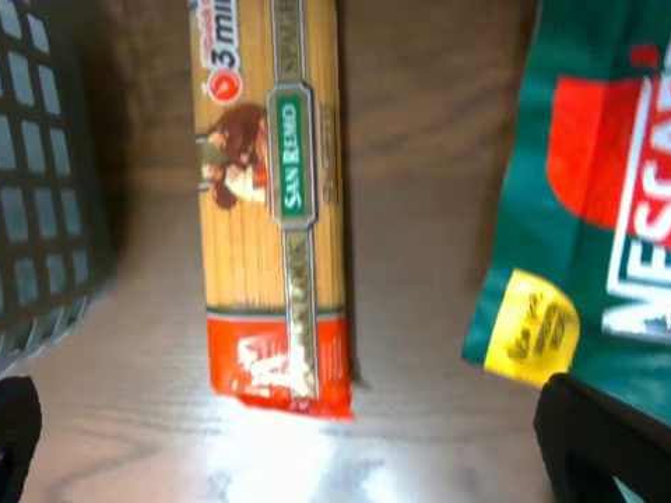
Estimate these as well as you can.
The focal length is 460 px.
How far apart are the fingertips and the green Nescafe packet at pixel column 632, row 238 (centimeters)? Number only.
17.9
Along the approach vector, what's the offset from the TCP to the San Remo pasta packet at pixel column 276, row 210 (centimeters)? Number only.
17.2
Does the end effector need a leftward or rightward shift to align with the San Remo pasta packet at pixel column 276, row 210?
left
